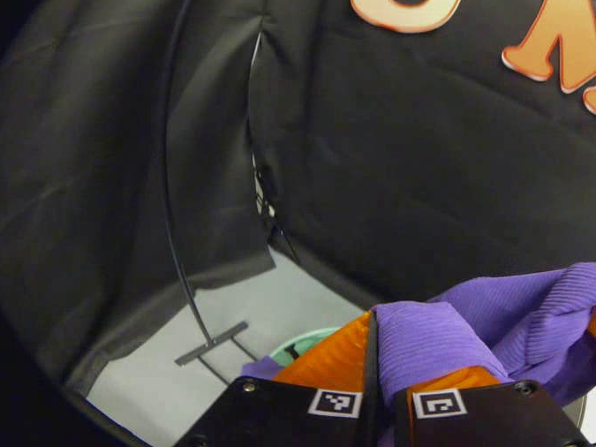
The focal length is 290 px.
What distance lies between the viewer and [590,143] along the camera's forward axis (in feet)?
1.128

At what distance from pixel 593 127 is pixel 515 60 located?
0.259m

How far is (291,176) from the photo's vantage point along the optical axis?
85.4 centimetres

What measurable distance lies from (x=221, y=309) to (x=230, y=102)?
2.163 feet

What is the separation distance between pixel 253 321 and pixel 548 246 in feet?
2.912

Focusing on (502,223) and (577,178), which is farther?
(502,223)

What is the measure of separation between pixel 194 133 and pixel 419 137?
55.6cm

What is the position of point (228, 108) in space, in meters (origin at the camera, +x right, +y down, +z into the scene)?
(-0.200, -0.319, 0.663)

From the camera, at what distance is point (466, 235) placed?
660 mm

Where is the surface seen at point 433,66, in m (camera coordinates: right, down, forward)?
(0.275, -0.396, 0.480)

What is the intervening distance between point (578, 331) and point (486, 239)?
66.7 centimetres

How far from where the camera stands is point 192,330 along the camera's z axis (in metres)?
0.786

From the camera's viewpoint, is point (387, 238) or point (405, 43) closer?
point (405, 43)

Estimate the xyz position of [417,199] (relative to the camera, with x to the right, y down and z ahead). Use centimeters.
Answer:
(30.9, -7.0, 68.5)

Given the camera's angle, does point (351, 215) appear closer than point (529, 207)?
No

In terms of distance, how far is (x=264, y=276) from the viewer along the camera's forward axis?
93.7cm

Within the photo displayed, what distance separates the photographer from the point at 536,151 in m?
0.440

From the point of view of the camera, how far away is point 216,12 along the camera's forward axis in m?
0.489

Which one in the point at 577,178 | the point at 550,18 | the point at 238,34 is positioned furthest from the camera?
the point at 238,34

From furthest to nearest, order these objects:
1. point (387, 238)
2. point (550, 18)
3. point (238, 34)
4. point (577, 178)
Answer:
point (387, 238)
point (238, 34)
point (577, 178)
point (550, 18)

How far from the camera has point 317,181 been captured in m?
0.835

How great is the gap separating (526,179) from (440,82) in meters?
0.338

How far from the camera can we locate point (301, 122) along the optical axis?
744 mm
